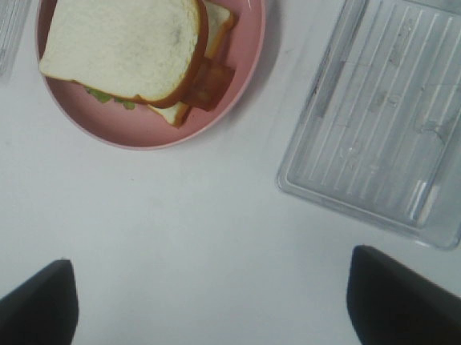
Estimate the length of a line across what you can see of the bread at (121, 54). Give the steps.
True size ≈ 13.8 cm
Edges: (44, 54), (204, 54)
Apparent size = 204 - 44 = 160 px
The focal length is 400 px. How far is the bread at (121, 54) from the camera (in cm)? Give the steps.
Distance from the camera = focal length * true size / apparent size = 400 * 13.8 / 160 = 34.5 cm
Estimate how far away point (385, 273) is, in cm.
9.9
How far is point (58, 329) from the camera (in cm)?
10.6
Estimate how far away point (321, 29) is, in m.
0.340
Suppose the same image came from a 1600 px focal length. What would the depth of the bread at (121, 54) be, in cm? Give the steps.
Distance from the camera = focal length * true size / apparent size = 1600 * 13.8 / 160 = 138.0 cm
